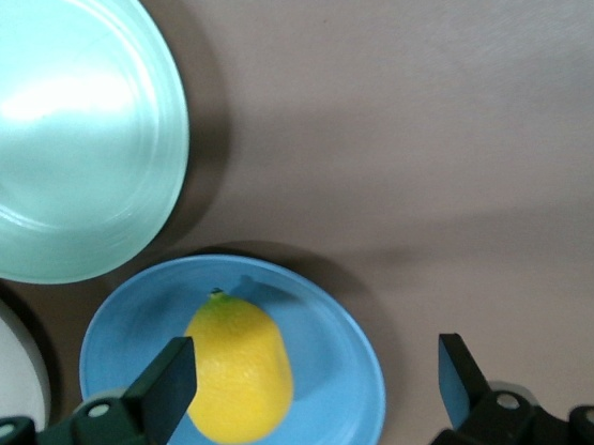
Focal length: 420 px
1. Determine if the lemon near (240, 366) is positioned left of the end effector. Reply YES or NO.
YES
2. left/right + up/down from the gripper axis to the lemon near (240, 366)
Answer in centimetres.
You'd move 4.6 cm to the left and 4.3 cm down.
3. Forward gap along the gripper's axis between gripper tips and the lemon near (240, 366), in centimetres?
Something like 5.7 cm.
